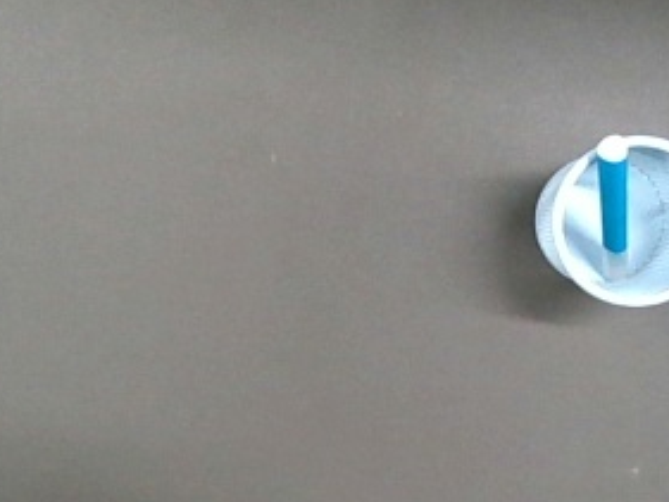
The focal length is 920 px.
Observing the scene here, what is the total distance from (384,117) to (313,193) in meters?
0.065

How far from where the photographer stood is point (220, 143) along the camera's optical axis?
591mm

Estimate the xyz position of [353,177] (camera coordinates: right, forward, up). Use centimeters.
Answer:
(1.2, 58.7, 4.6)

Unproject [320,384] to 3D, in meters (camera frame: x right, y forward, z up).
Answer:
(-0.009, 0.593, -0.087)

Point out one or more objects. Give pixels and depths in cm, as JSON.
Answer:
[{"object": "marker", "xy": [610, 198], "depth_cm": 49.4}]

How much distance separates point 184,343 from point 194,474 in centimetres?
8.7

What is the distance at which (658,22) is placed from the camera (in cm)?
57.4

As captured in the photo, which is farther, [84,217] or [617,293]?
[84,217]

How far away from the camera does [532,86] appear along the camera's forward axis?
1.900ft

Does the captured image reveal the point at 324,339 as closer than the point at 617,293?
No

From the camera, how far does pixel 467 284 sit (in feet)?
1.920

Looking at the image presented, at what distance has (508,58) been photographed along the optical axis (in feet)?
1.901

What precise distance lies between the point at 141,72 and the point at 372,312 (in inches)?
8.30

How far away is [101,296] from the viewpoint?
0.599 metres

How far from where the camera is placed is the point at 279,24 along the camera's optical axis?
0.587 meters

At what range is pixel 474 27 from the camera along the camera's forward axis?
580 millimetres

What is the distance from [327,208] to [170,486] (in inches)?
8.28
